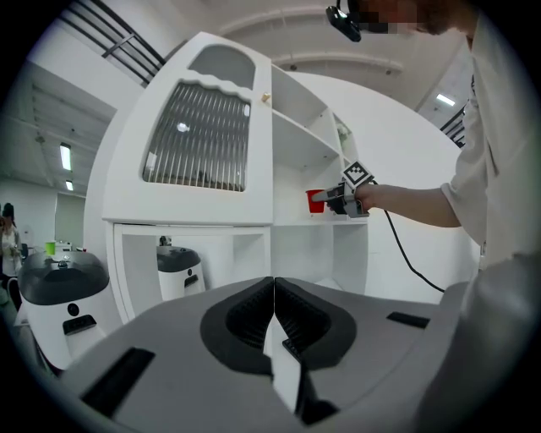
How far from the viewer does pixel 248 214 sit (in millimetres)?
237

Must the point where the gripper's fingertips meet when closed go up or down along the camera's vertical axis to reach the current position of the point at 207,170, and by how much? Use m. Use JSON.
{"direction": "up", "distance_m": 0.132}

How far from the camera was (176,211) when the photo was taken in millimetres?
170

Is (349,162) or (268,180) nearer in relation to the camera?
(268,180)

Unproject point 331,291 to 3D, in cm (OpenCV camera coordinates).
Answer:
(4.2, 5.5, 7.8)

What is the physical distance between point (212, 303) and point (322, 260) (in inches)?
39.27

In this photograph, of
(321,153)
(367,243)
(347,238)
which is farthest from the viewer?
(347,238)

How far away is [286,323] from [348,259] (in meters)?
0.857

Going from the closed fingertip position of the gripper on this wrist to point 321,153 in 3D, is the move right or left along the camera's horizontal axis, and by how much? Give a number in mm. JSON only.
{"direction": "right", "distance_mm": 219}

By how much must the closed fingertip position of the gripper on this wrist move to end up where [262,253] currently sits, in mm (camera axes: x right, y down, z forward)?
(-29, 32, 163)

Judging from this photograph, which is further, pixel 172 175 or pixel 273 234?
pixel 273 234

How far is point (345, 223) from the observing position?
482 millimetres

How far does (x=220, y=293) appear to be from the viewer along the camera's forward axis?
3.01 inches

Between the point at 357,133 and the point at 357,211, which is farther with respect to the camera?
the point at 357,133

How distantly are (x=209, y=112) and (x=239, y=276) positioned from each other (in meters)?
0.466

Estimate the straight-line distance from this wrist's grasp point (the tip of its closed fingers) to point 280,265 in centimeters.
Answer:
96.5

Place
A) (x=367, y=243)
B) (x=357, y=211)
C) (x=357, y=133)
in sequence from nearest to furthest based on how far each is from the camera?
(x=357, y=211) → (x=367, y=243) → (x=357, y=133)

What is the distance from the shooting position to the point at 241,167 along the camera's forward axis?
24.1cm

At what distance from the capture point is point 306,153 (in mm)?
536

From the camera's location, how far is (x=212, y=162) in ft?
0.696

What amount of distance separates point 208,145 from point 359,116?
139.3cm

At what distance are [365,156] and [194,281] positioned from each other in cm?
175.4

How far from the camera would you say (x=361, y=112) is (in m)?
0.870

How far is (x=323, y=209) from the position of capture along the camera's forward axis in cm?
41.6

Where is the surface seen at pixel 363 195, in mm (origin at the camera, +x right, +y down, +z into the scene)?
(254, -52, 308)

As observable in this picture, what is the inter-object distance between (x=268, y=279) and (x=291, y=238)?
0.923 metres

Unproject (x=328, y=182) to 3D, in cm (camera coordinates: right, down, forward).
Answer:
(27.3, -15.7, 58.1)
